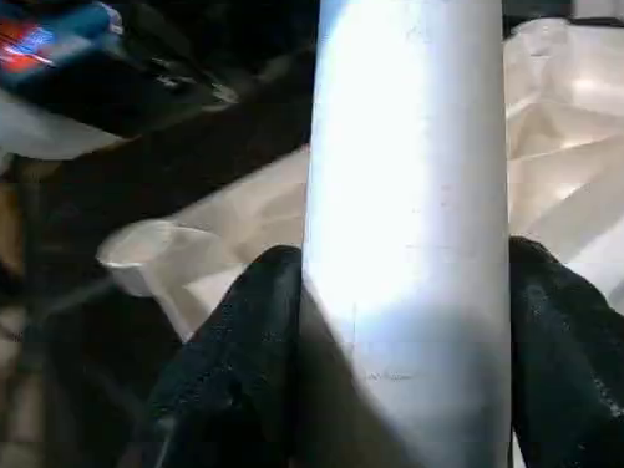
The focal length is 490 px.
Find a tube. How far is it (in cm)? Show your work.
Position in the image: (407, 199)
Edge pixels: (305, 222), (506, 222)
Size in pixels = 506 - 305 = 201 px
Real size ≈ 3.7 cm
Distance = focal length * real size / size in pixels = 490 * 3.7 / 201 = 9.0 cm
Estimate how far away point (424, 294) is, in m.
0.080
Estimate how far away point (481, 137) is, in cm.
9.1
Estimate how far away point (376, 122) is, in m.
0.090
